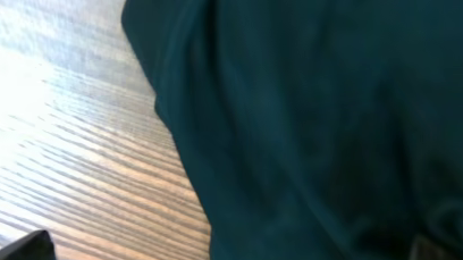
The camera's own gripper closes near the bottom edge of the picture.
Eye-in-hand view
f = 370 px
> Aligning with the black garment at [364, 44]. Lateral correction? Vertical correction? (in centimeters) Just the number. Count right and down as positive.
(7.6, -1.6)
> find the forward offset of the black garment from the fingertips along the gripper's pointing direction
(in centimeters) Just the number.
14.2
